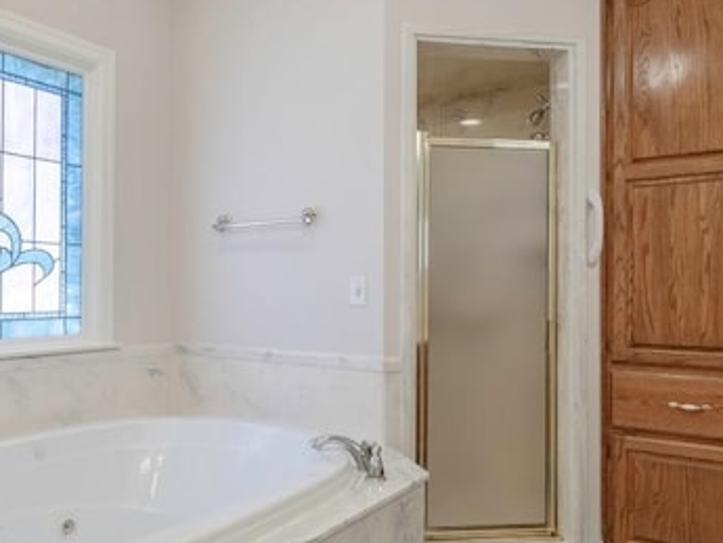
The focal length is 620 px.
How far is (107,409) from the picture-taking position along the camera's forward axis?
2387 millimetres

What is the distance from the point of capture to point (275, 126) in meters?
2.49

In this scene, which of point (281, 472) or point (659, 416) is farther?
point (659, 416)

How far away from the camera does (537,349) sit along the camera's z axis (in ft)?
8.40

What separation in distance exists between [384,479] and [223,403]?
100cm

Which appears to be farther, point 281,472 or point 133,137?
point 133,137

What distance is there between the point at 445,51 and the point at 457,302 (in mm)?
966

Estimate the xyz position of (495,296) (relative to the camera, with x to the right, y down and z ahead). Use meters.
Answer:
(0.50, 0.10, 2.55)

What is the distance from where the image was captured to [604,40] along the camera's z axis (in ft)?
8.24

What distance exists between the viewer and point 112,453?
83.3 inches

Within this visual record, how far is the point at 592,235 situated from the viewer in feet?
8.03

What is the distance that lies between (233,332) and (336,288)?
0.53 meters

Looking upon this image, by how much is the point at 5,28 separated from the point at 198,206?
100cm

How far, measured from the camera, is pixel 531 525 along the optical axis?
2537mm

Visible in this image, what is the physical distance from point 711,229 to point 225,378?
1.88m

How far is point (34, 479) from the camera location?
187 centimetres

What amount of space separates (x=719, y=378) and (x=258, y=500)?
5.66ft

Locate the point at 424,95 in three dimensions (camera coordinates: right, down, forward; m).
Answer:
(0.34, -1.04, 3.81)

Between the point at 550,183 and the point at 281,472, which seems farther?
the point at 550,183

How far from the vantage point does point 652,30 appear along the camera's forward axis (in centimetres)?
245

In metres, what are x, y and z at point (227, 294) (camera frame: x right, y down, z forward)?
(-0.58, 0.10, 2.58)
